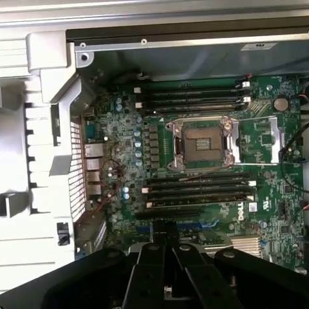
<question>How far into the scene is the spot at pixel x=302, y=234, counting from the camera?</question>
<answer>37.5 cm</answer>
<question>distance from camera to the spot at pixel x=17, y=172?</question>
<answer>35.6 cm</answer>
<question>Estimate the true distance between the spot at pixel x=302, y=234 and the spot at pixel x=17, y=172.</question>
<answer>42.3 cm</answer>
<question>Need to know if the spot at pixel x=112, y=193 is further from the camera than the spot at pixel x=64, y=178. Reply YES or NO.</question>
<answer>YES</answer>
